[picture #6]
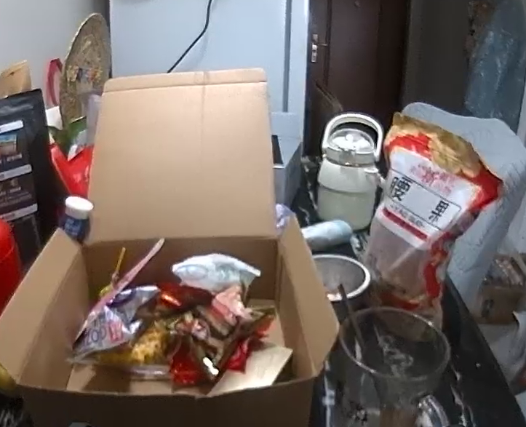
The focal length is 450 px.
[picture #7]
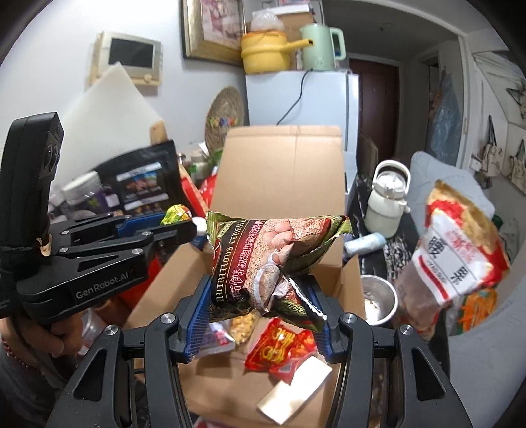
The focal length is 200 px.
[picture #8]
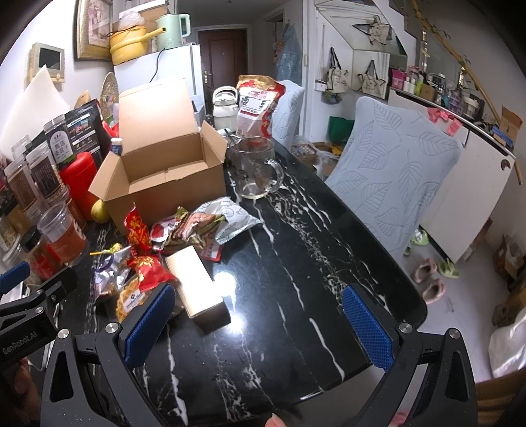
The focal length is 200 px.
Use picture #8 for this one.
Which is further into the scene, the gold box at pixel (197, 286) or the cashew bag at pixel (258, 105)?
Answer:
The cashew bag
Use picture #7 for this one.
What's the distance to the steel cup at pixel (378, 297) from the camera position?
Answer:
About 29.9 centimetres
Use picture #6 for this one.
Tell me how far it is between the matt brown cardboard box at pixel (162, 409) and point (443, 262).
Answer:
About 33.1 centimetres
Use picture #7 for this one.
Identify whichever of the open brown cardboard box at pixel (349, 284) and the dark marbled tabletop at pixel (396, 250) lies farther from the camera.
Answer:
The dark marbled tabletop
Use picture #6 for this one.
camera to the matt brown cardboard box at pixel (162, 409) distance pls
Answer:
About 29.7 centimetres
